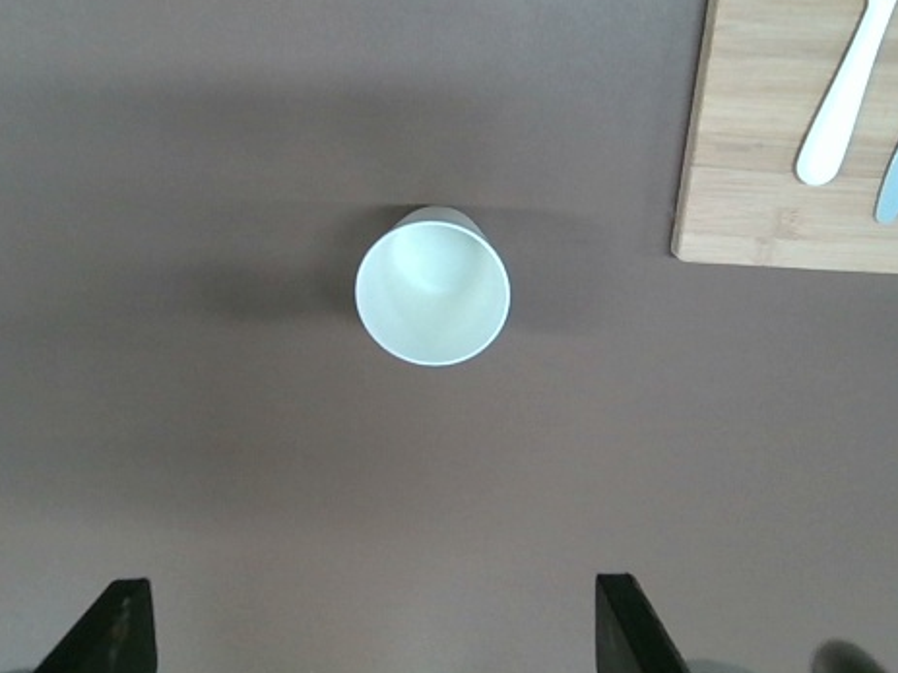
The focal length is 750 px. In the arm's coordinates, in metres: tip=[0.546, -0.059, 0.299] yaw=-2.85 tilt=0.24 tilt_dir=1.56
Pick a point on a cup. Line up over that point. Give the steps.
Cup: pixel (433, 282)
Going straight down, the gripper lands at: (433, 250)
Error right in the image ≈ 0.001 m
Error up in the image ≈ -0.019 m
Image right, in the arm's axes = (cos(yaw), sin(yaw)) = (cos(-2.85), sin(-2.85)) = (-0.958, -0.287)
Image up, in the arm's axes = (-sin(yaw), cos(yaw)) = (0.287, -0.958)
Move = error right × image right + error up × image up = 0.001 × (-0.958, -0.287) + (-0.019) × (0.287, -0.958) = (-0.006, 0.018) m
New position = tip + move = (0.546, -0.059) + (-0.006, 0.018) = (0.540, -0.041) m
Distance to move = √((-0.006)² + 0.018²) = 0.019 m
Already lined up (within 0.02 m)? 0.019 < 0.02, so yes
